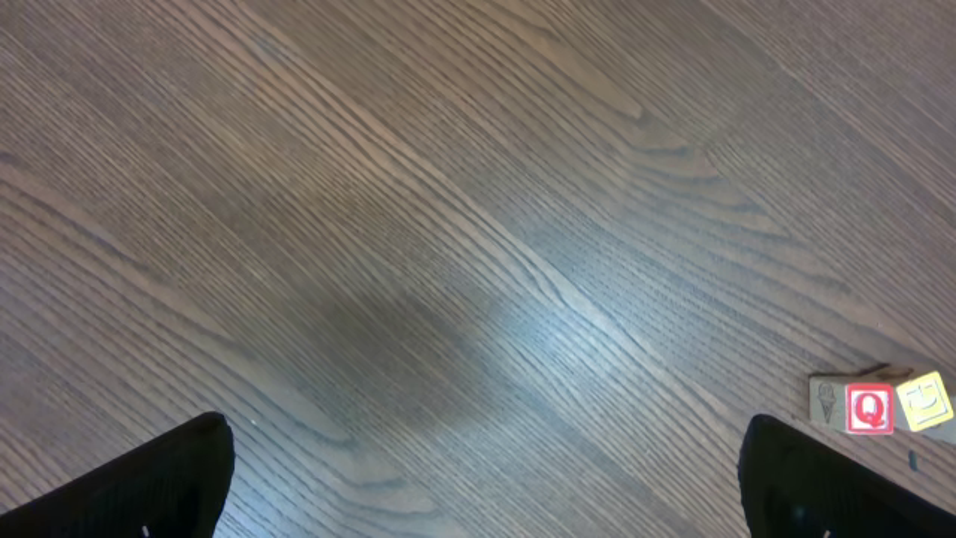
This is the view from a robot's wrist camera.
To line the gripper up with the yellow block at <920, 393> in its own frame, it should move 10.6 inches to the right and 4.9 inches down.
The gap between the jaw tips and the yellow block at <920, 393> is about 13.3 inches.
